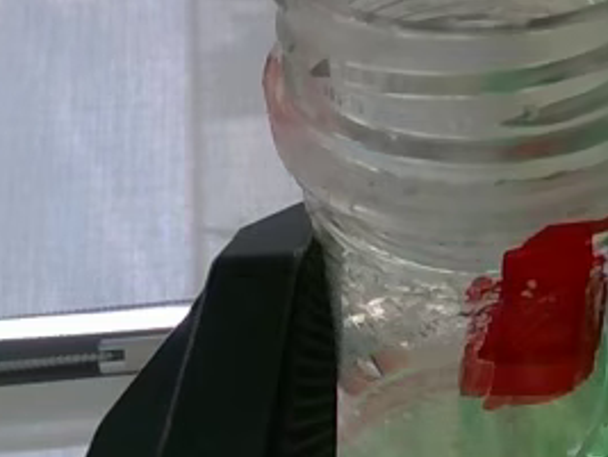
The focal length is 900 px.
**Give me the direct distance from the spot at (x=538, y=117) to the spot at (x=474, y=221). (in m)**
0.010 metres

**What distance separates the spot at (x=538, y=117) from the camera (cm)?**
6.4 centimetres

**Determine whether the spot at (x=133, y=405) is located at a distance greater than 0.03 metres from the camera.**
Yes

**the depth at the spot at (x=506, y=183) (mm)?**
67 millimetres

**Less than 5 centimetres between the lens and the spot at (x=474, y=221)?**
No

